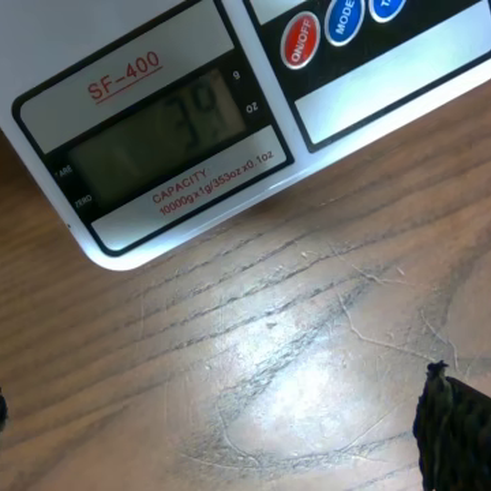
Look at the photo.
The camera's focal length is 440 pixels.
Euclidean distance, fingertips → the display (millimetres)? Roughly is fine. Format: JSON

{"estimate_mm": 78}

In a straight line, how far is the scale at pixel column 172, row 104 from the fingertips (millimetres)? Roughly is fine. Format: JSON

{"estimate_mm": 85}

